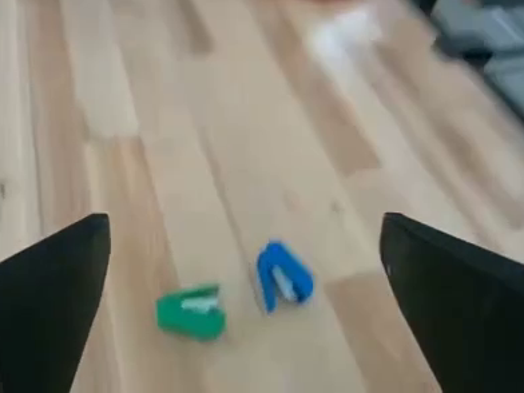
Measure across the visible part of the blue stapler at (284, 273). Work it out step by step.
True size ≈ 3.5 cm
Edge pixels: (278, 242), (290, 300)
Apparent size = √((290 - 278)² + (300 - 242)²) = 59 px
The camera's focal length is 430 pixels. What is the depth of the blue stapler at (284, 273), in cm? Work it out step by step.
Distance = focal length · true size / apparent size = 430 · 3.5 / 59 = 25.5 cm
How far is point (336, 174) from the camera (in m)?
0.33
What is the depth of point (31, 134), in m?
0.33
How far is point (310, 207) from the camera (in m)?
0.31
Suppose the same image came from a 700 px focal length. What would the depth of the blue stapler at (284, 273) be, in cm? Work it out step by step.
Distance = focal length · true size / apparent size = 700 · 3.5 / 59 = 41.5 cm
